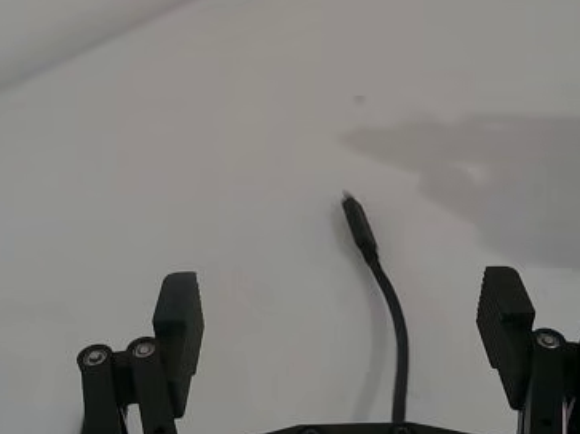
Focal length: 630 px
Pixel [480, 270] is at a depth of 11.0 inches.
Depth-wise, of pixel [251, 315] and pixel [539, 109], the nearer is pixel [251, 315].
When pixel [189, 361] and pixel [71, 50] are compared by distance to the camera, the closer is pixel [189, 361].
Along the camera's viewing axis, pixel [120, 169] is 14.7 inches out.
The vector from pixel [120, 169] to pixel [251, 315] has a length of 5.3 inches.
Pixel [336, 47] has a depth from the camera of 16.4 inches.
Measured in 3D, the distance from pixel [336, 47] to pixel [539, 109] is 5.5 inches.
